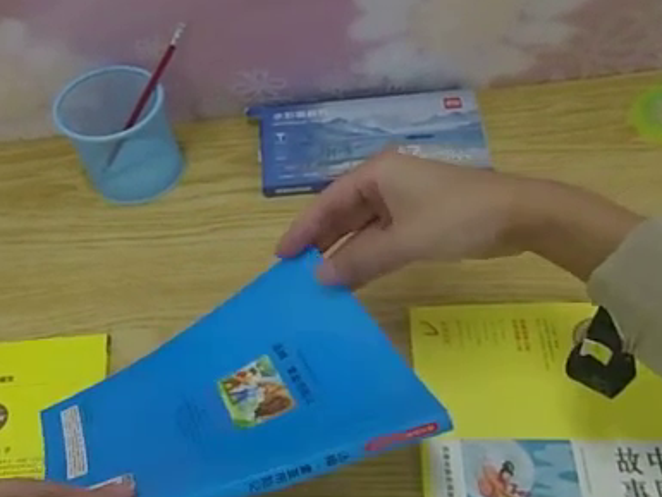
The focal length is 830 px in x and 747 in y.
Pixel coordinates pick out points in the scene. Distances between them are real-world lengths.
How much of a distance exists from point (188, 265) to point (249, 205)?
77 millimetres

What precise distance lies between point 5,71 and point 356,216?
360mm

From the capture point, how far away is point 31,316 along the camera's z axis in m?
0.634

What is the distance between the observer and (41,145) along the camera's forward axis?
0.745 metres

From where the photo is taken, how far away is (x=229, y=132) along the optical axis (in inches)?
28.40

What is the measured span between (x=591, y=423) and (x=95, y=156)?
0.424 m

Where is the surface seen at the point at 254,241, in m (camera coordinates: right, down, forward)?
(-0.062, -0.007, 0.658)

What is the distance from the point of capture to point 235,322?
0.534 meters

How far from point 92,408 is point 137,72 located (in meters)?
0.316

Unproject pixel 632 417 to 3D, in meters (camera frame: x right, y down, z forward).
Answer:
(0.177, 0.109, 0.536)

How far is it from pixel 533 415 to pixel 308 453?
169 millimetres

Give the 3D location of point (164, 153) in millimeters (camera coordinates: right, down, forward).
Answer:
(-144, -91, 695)

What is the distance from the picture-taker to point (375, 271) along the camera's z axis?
1.629 feet

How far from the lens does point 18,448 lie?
0.562m

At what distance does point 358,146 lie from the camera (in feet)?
2.239

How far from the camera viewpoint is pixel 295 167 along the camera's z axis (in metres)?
0.676

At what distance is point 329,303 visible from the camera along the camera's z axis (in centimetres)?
51.8
